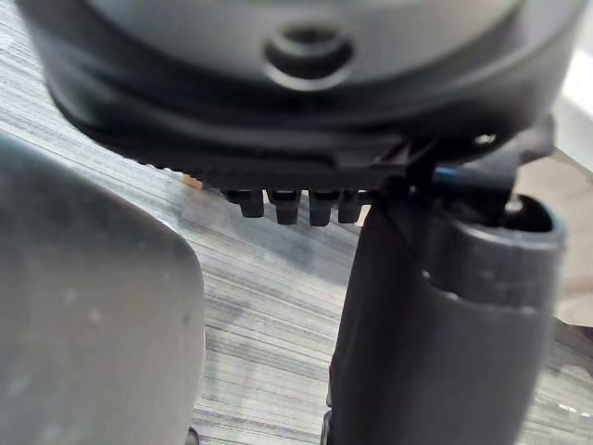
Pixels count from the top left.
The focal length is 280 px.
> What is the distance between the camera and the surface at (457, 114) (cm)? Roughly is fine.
Looking through the camera, the surface at (457, 114) is about 5 cm away.
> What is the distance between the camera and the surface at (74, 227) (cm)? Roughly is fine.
Looking through the camera, the surface at (74, 227) is about 10 cm away.
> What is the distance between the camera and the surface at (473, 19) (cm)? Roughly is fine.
Looking through the camera, the surface at (473, 19) is about 4 cm away.
